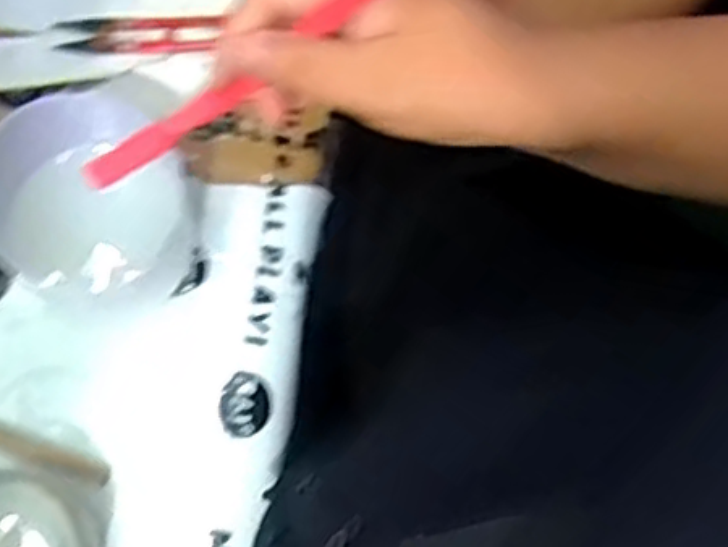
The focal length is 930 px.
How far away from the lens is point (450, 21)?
34.2 cm

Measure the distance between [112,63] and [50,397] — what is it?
18.8 centimetres

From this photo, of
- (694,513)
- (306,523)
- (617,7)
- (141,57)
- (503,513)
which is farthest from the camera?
(141,57)

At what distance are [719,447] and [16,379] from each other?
358 mm

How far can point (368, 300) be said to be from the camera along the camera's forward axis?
24.42 inches

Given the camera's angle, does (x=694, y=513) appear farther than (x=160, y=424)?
No

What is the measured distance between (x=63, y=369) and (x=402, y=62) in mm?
257

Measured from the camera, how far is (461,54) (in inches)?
13.42

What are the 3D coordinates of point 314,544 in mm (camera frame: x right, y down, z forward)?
(-20, 108, 370)

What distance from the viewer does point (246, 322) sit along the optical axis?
500 millimetres

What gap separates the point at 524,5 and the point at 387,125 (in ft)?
0.556

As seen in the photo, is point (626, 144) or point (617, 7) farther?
point (617, 7)

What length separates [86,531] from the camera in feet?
1.507

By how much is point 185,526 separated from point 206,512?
0.013 meters

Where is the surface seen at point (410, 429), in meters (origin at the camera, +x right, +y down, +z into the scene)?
(0.019, 0.066, 0.394)

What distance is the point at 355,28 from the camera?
13.59 inches

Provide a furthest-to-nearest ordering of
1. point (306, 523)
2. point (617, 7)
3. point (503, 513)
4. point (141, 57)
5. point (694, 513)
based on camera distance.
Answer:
point (141, 57), point (617, 7), point (306, 523), point (503, 513), point (694, 513)

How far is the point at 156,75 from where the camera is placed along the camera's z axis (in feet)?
1.712

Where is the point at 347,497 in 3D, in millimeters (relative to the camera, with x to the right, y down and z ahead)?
(-7, 91, 377)

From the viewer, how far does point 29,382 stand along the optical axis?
47.8 centimetres

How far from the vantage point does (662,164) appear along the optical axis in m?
0.372

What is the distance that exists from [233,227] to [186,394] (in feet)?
0.311

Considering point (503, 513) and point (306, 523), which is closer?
point (503, 513)
